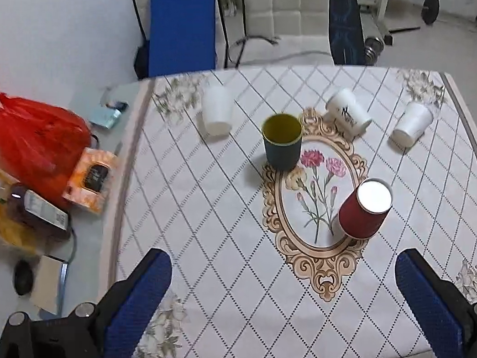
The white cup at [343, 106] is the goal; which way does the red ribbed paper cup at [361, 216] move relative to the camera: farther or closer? farther
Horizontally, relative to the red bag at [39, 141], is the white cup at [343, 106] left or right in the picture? right
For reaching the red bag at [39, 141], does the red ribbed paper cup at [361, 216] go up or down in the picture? up
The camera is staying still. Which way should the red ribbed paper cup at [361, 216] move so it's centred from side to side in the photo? left
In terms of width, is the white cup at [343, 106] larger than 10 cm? no
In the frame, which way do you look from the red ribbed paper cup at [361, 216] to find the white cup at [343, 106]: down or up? up
